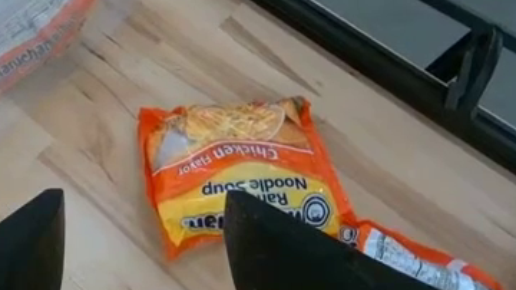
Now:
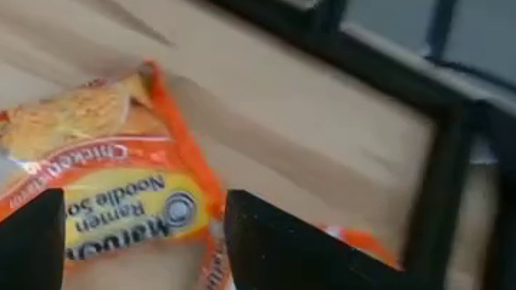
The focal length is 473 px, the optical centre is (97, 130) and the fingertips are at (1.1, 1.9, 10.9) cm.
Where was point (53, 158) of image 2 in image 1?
[219, 145]
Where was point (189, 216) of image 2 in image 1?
[324, 218]
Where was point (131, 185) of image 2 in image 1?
[279, 180]
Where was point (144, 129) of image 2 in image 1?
[293, 141]
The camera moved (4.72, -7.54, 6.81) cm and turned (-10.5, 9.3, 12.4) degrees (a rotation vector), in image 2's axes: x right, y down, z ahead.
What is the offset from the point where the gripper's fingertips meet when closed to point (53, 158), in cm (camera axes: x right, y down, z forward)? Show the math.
In image 1: (219, 145)
Lens distortion: small
Without the rotation = (219, 145) rotated by (10.5, -9.3, -12.4) degrees = (132, 41)
Parallax in y = 41 - 158 = -117 px
Pixels from centre = 41 - 130 = -89 px
Depth = (focal length · move down - pixels from centre · move ahead) / parallax = (473 · (-7.54) - (-89) · 6.81) / (-117) = (-3566.42 - (-606.09)) / (-117) = -2960.33 / (-117) = 25.3 cm
Right of the camera = (x - centre x) · depth / focal length = (53 - 97) · 25.3 / 473 = -2.4 cm
Down from the camera = (y - centre y) · depth / focal length = (158 - 130) · 25.3 / 473 = 1.5 cm
Offset = (right, down, depth) - fingertips = (-2.4, 1.5, 25.3) - (1.1, 1.9, 10.9) = (-3.5, -0.4, 14.4) cm
Between the fingers? no
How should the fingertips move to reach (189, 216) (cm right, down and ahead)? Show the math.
In image 1: (324, 218)
Lens distortion: small
Without the rotation = (324, 218) rotated by (10.5, -9.3, -12.4) degrees = (238, 89)
Parallax in y = 89 - 216 = -127 px
Pixels from centre = 89 - 130 = -41 px
Depth = (focal length · move down - pixels from centre · move ahead) / parallax = (473 · (-7.54) - (-41) · 6.81) / (-127) = (-3566.42 - (-279.21)) / (-127) = -3287.21 / (-127) = 25.9 cm
Right of the camera = (x - centre x) · depth / focal length = (189 - 97) · 25.9 / 473 = 5.0 cm
Down from the camera = (y - centre y) · depth / focal length = (216 - 130) · 25.9 / 473 = 4.7 cm
Offset = (right, down, depth) - fingertips = (5.0, 4.7, 25.9) - (1.1, 1.9, 10.9) = (3.9, 2.8, 15.0) cm
Between the fingers? no
